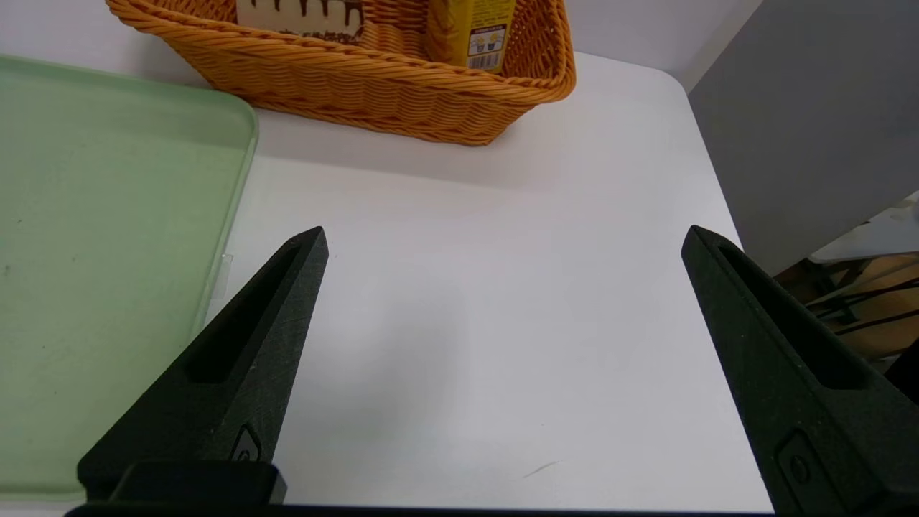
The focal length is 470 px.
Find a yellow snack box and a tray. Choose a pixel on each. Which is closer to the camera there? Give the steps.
Yellow snack box: pixel (467, 34), depth ≈ 36.4 cm
Tray: pixel (126, 149), depth ≈ 31.0 cm
Depths: 31.0 < 36.4
Closer: tray
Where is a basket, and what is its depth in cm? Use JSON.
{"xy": [368, 85], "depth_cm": 31.3}
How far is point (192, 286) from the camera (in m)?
0.274
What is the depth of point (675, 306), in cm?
34.9
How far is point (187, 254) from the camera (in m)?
0.283
